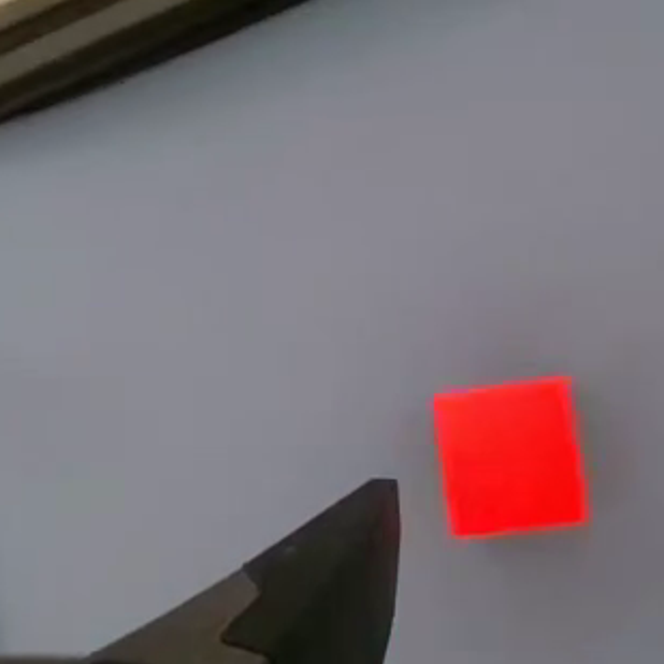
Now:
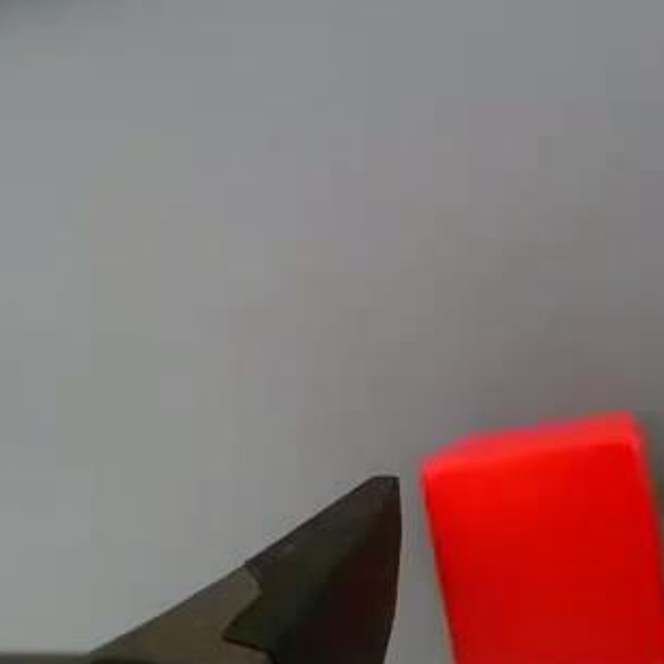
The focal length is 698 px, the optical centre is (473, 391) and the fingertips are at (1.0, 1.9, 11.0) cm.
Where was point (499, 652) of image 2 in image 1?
[480, 514]
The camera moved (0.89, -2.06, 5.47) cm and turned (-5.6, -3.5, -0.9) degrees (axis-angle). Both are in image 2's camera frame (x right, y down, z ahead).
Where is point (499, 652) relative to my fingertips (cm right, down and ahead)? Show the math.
In image 1: (480, 514)
Lens distortion: small
Without the rotation = (480, 514) rotated by (5.6, 3.5, 0.9) degrees = (521, 445)
Disparity in y = 445 − 652 = -207 px
Pixels from centre = 445 − 391 = 54 px
Depth = (focal length × move down − pixels from centre × move ahead) ÷ disparity = (698 × (-2.06) − 54 × 5.47) ÷ (-207) = (-1437.88 − 295.38) ÷ (-207) = -1733.26 ÷ (-207) = 8.4 cm
Right of the camera = (x − centre x) × depth ÷ focal length = (499 − 473) × 8.4 ÷ 698 = 0.3 cm
Down from the camera = (y − centre y) × depth ÷ focal length = (652 − 391) × 8.4 ÷ 698 = 3.1 cm
Offset = (right, down, depth) − fingertips = (0.3, 3.1, 8.4) − (1.0, 1.9, 11.0) = (-0.7, 1.2, -2.6) cm
Between the fingers? maybe
